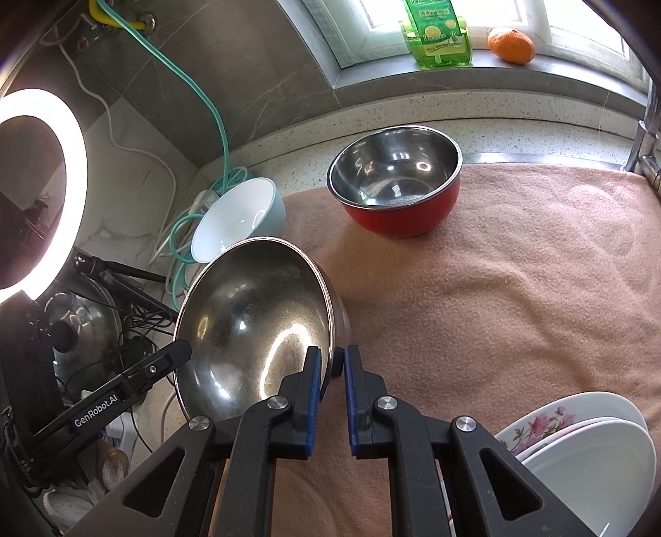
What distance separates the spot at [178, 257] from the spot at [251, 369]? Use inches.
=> Roughly 10.0 in in a straight line.
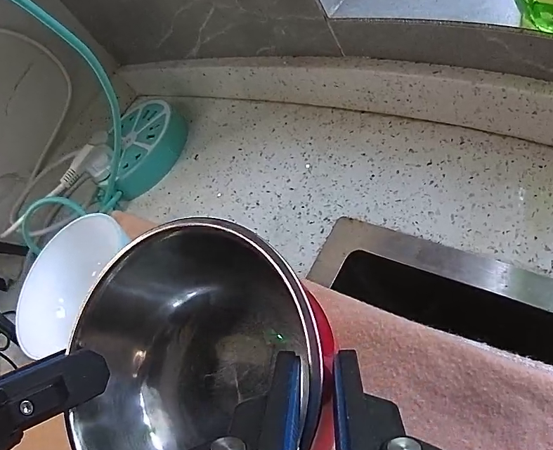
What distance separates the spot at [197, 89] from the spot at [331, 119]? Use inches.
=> Roughly 7.0 in in a straight line.
